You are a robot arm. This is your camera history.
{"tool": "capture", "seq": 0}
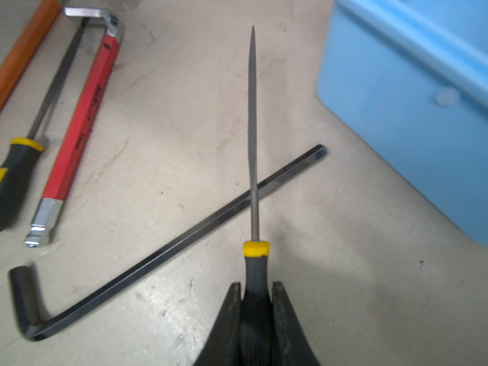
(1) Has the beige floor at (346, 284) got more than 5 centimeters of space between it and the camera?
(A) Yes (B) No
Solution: A
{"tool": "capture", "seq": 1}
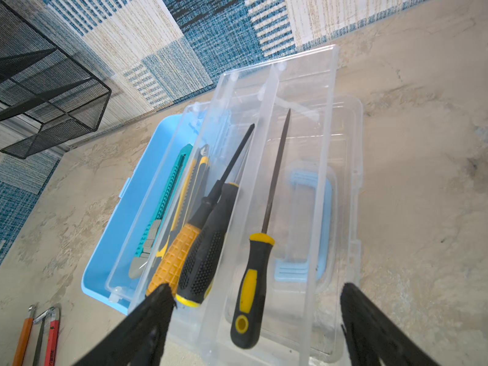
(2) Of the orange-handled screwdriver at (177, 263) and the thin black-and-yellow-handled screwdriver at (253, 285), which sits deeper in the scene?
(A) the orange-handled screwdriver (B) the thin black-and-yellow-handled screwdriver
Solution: A
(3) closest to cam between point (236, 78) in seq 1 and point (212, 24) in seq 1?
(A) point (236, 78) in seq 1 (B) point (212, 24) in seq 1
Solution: A
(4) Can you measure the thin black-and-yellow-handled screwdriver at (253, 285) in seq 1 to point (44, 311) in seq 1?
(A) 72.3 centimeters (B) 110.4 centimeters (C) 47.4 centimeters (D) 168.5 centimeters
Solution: C
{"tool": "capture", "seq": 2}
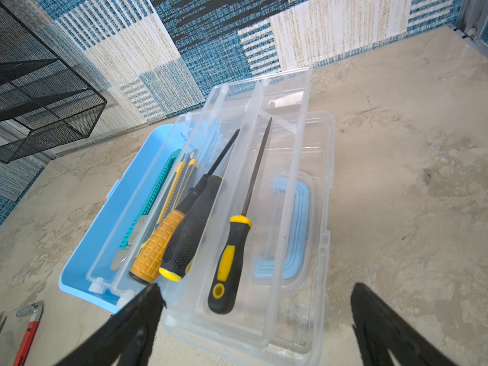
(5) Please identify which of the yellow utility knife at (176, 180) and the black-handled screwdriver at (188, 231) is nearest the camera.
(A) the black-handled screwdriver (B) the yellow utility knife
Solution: A
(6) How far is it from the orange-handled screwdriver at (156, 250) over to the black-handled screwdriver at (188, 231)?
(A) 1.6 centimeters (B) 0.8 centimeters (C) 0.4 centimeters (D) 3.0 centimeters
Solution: D
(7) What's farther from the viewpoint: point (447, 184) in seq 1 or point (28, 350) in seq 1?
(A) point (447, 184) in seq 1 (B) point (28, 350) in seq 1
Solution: B
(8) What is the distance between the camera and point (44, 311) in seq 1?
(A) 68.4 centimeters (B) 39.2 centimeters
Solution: B
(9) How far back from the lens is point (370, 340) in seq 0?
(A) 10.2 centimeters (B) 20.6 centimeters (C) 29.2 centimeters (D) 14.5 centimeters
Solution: A
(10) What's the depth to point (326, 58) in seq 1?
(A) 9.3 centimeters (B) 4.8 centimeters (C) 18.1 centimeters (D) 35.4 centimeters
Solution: C
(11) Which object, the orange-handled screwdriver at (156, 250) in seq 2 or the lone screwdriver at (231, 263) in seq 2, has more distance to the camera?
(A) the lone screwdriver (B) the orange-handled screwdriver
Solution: B
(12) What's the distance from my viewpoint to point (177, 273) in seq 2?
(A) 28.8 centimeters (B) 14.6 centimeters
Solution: B
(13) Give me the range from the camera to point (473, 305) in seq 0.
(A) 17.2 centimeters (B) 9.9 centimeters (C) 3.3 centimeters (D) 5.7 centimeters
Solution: B
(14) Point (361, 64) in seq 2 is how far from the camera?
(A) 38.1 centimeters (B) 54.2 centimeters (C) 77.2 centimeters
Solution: A
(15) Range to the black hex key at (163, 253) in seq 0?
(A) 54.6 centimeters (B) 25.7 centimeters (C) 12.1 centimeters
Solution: C
